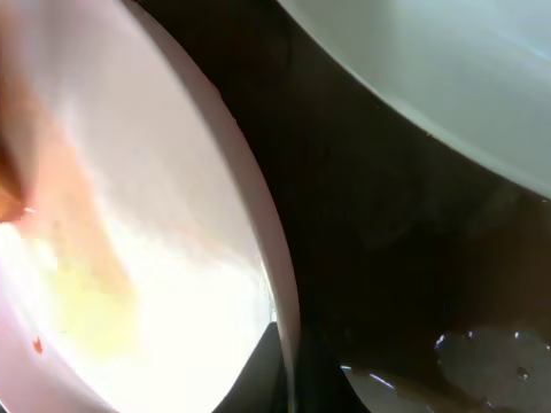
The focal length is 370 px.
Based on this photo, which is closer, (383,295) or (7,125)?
(383,295)

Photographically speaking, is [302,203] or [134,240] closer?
[302,203]

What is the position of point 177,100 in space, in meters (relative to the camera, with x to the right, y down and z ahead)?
(-0.025, -0.027, 0.097)

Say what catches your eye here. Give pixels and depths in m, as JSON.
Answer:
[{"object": "pale plate", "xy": [503, 80], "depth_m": 0.060}, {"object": "brown tray floor", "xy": [411, 231], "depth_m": 0.077}]

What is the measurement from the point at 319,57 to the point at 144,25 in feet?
0.151

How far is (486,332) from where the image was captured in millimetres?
74

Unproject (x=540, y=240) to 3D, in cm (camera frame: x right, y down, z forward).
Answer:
(4.8, 0.6, 6.5)

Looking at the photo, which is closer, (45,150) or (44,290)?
(45,150)

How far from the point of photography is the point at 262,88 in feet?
0.283

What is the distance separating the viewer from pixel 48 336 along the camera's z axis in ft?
0.545

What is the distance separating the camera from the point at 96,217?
0.133 m

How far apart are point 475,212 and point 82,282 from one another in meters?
0.144

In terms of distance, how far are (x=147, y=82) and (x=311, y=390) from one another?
3.33 inches

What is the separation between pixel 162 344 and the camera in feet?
0.437

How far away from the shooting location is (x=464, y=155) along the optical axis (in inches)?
2.65

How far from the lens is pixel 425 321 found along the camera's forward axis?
8.1cm

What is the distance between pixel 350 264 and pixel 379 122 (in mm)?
33

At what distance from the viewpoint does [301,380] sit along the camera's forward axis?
2.73 inches
